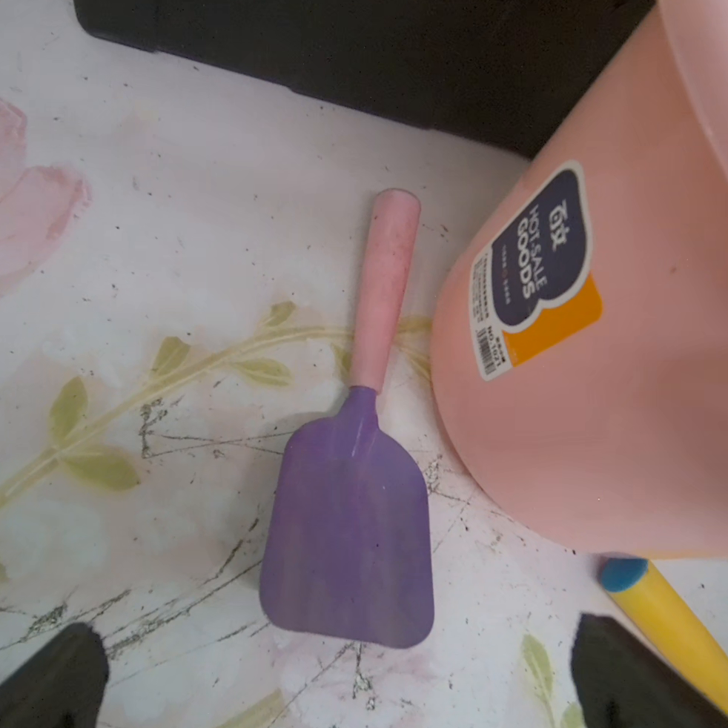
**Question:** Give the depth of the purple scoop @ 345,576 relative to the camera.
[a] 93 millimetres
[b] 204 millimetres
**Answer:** b

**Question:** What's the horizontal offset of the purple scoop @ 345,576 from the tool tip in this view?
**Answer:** 3 millimetres right.

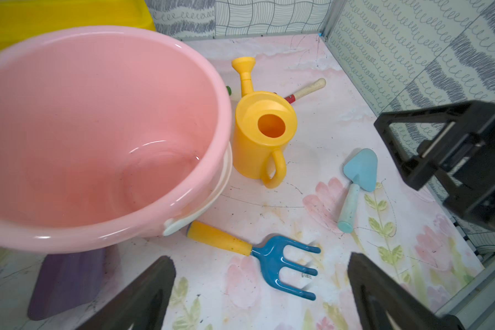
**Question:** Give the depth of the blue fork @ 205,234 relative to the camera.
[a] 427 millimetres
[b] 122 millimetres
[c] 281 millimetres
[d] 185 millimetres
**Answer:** c

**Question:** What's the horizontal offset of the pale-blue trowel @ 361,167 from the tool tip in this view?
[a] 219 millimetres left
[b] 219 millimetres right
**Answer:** b

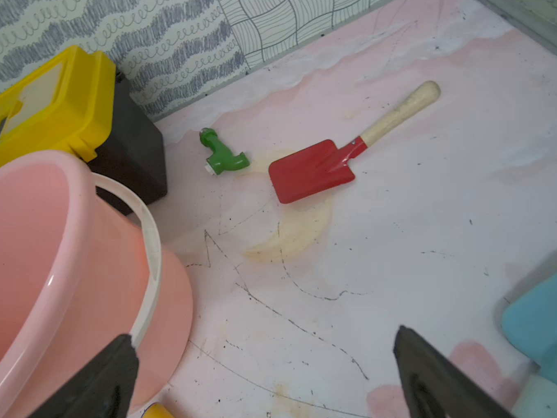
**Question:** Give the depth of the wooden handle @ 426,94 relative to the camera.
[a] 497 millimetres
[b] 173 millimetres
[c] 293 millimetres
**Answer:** c

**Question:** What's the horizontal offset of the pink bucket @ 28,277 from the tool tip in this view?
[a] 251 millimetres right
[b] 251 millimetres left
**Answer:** b

